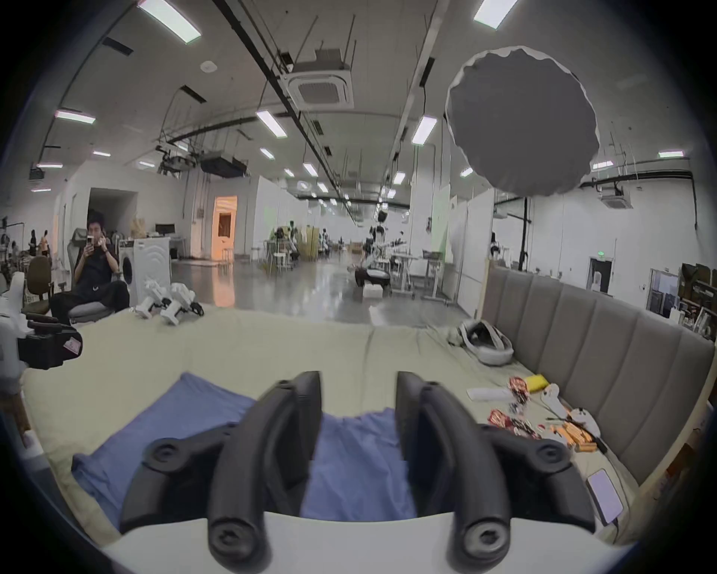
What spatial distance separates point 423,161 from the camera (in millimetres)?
5400

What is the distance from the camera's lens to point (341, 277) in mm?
5072

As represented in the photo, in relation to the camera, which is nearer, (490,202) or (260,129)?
(490,202)

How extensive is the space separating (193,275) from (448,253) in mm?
5469

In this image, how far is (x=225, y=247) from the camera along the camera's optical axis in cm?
639.2

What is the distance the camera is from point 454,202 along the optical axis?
3.760 metres

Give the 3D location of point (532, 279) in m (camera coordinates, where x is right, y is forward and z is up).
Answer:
(0.684, 0.654, 0.032)

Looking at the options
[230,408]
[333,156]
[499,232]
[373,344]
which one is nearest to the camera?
[230,408]

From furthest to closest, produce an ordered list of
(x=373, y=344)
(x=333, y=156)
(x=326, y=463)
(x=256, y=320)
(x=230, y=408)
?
(x=333, y=156) > (x=256, y=320) > (x=373, y=344) > (x=230, y=408) > (x=326, y=463)

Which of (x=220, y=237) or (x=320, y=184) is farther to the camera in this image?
(x=320, y=184)

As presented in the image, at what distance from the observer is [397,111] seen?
15.085 ft

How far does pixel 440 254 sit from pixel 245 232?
19.962 ft

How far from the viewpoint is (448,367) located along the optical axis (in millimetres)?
668

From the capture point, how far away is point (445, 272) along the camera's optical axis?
405.6 cm

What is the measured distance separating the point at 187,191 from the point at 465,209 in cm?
813.5

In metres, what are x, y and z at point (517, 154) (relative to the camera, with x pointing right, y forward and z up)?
(0.804, 0.732, 0.674)

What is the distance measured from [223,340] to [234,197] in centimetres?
744.9

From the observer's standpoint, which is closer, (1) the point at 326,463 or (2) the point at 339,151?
(1) the point at 326,463

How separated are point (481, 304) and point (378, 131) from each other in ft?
22.310

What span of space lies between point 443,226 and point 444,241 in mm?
326

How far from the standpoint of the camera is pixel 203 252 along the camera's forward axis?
20.387 feet

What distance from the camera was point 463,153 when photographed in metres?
0.913

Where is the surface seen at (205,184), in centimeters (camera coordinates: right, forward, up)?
(-543.7, 568.9, 366.0)
